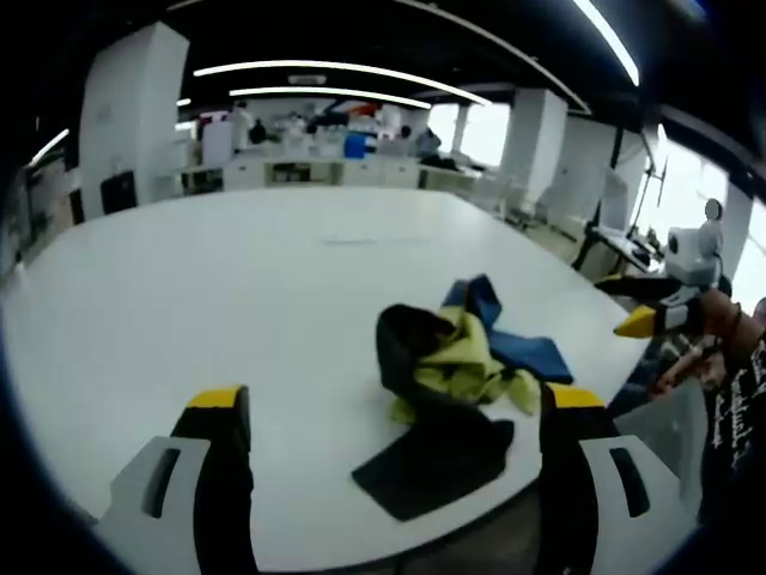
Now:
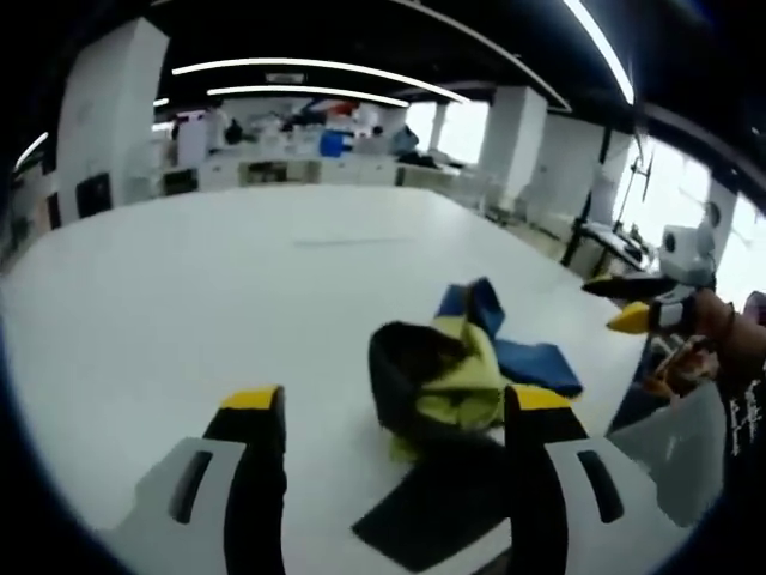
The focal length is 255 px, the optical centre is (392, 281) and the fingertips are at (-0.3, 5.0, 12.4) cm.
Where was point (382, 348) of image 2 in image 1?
[388, 326]
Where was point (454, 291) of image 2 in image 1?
[458, 285]
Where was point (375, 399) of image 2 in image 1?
[380, 368]
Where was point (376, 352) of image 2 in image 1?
[382, 329]
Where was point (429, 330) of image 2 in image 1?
[426, 312]
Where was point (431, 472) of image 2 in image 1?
[424, 432]
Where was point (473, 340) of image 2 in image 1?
[466, 324]
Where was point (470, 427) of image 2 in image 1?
[461, 397]
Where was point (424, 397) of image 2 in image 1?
[421, 368]
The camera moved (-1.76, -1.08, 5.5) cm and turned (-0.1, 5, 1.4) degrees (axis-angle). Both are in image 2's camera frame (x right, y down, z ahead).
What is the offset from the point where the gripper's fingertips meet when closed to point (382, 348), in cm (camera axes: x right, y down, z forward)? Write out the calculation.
Match in image 1: (388, 326)
Lens distortion: too large to triangulate
Estimated depth: about 18.6 cm
Right of the camera = (x - centre x) * depth / focal length = (382 - 392) * 18.6 / 255 = -0.7 cm
Down from the camera = (y - centre y) * depth / focal length = (348 - 281) * 18.6 / 255 = 4.9 cm
From the fingertips = (right, down, depth) - fingertips = (-0.7, 4.9, 18.6) - (-0.3, 5.0, 12.4) = (-0.4, -0.1, 6.2) cm
Between the fingers? no
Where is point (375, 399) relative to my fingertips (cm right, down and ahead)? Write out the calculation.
Match in image 1: (380, 368)
Lens distortion: too large to triangulate
Estimated depth: about 17.3 cm
Right of the camera: about -1.3 cm
Down from the camera: about 8.6 cm
From the fingertips = (right, down, depth) - fingertips = (-1.3, 8.6, 17.3) - (-0.3, 5.0, 12.4) = (-1.0, 3.6, 4.9) cm
Between the fingers? no
